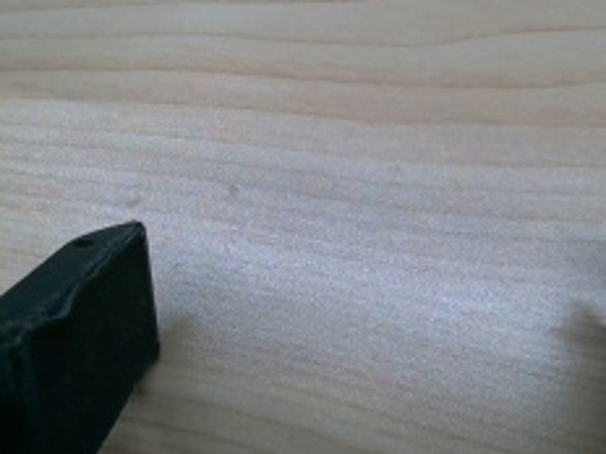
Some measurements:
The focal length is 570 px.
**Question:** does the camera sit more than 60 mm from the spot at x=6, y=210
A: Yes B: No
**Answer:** A

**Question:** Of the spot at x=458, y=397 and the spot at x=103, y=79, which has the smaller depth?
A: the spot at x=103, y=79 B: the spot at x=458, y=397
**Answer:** B

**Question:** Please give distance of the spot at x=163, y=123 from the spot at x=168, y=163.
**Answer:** 10 mm.

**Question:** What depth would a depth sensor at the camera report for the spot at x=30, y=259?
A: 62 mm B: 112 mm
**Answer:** B

